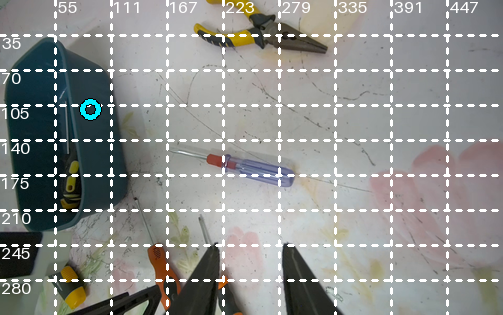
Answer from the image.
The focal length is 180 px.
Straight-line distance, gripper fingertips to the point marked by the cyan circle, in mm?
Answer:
roughly 283 millimeters
